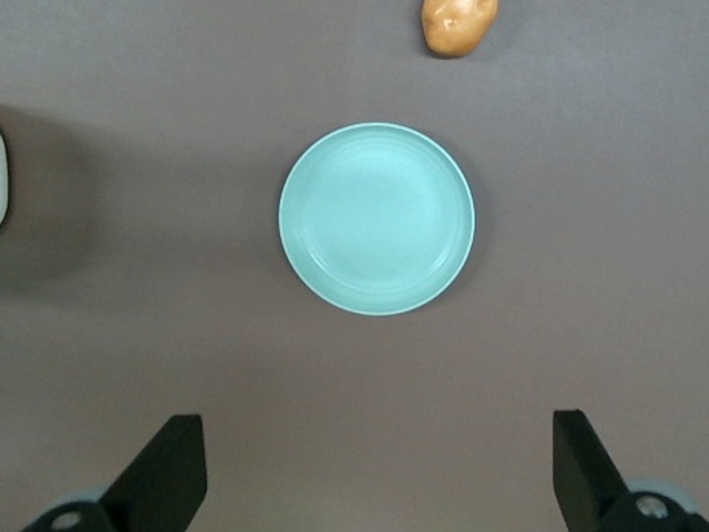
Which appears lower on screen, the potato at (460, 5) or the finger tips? The finger tips.
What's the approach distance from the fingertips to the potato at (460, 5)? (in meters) 0.398 meters.
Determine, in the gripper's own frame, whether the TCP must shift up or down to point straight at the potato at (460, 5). Up.
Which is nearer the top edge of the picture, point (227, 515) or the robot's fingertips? The robot's fingertips.
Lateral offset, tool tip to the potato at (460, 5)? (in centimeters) Right: 4.2 centimeters.
